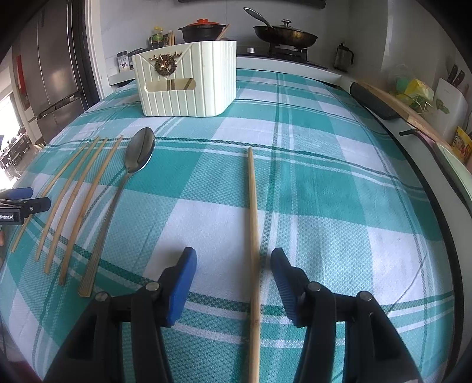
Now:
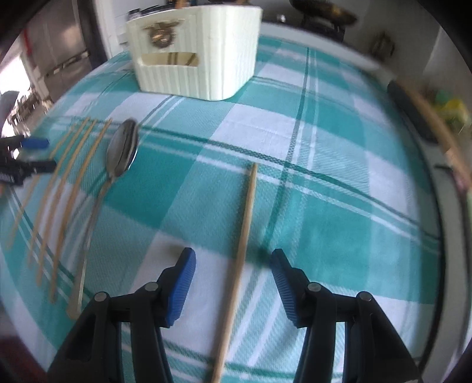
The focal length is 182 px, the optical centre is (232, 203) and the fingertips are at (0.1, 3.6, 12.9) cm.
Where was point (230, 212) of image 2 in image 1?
[238, 179]
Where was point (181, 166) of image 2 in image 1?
[191, 156]
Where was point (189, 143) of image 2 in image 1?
[195, 143]
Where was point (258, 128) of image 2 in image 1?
[247, 129]
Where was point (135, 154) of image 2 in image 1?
[152, 151]
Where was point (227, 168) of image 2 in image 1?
[229, 154]
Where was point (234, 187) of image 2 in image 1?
[237, 164]
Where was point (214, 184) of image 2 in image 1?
[221, 164]
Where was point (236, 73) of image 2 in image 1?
[224, 94]
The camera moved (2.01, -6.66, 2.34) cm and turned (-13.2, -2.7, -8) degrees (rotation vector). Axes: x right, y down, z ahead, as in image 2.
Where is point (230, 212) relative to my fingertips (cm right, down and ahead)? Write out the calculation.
In image 1: (238, 179)
Lens distortion: small
With the camera's turn undone = (238, 179) rotated by (13.2, 2.7, 8) degrees = (254, 136)
Shift in y = 136 - 212 = -76 px
Pixels from centre = 136 - 203 = -67 px
Depth = (focal length * move down - pixels from centre * move ahead) / shift = (182 * (-6.66) - (-67) * 2.34) / (-76) = (-1212.12 - (-156.78)) / (-76) = -1055.34 / (-76) = 13.9 cm
Right of the camera = (x - centre x) * depth / focal length = (230 - 232) * 13.9 / 182 = -0.2 cm
Down from the camera = (y - centre y) * depth / focal length = (212 - 203) * 13.9 / 182 = 0.7 cm
Offset = (right, down, depth) - fingertips = (-0.2, 0.7, 13.9) - (0.1, 3.6, 12.9) = (-0.3, -2.9, 1.0) cm
Would closing now pinch that exact spot? no
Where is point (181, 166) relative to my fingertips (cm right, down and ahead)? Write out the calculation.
In image 1: (191, 156)
Lens distortion: small
With the camera's turn undone = (191, 156) rotated by (13.2, 2.7, 8) degrees = (207, 103)
Shift in y = 103 - 166 = -63 px
Pixels from centre = 103 - 203 = -100 px
Depth = (focal length * move down - pixels from centre * move ahead) / shift = (182 * (-6.66) - (-100) * 2.34) / (-63) = (-1212.12 - (-234)) / (-63) = -978.12 / (-63) = 15.5 cm
Right of the camera ~ -4.6 cm
Down from the camera ~ -3.4 cm
Offset = (right, down, depth) - fingertips = (-4.6, -3.4, 15.5) - (0.1, 3.6, 12.9) = (-4.7, -7.0, 2.6) cm
Would closing now pinch that exact spot? no
